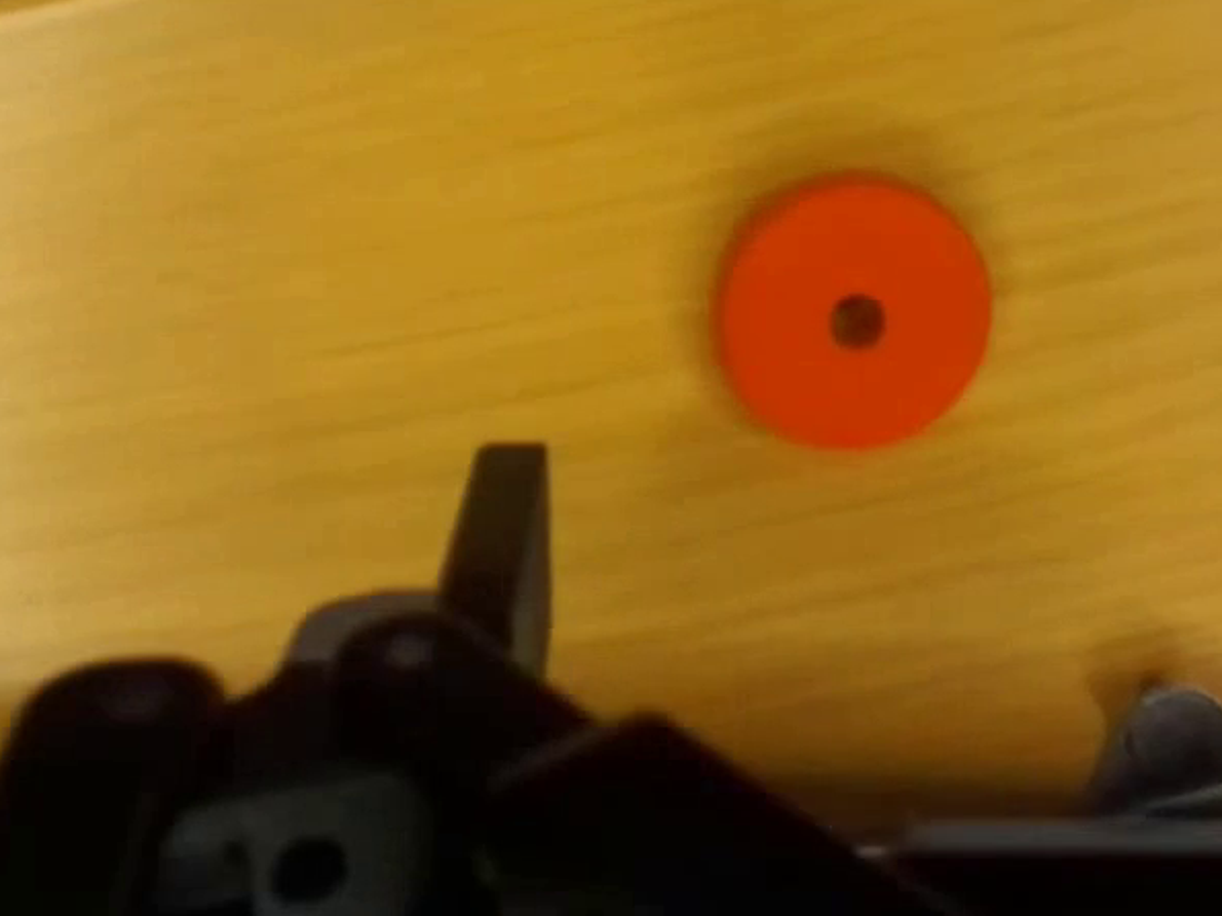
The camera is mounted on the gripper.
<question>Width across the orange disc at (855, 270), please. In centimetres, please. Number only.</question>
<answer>3.6</answer>
